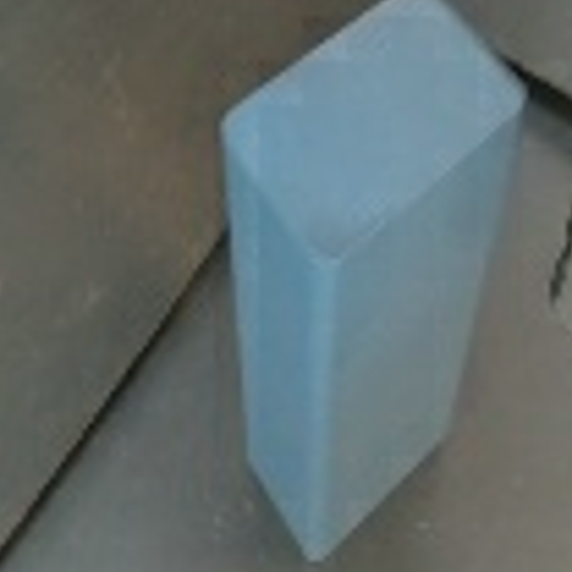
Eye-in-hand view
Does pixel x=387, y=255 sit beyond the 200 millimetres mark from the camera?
nope

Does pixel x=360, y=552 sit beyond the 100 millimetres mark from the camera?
yep

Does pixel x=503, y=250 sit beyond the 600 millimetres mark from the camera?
nope

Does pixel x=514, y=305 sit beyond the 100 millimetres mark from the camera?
yep

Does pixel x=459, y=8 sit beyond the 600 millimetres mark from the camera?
nope

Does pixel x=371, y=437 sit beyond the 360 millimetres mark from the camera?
nope

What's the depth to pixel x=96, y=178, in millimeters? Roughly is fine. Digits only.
235

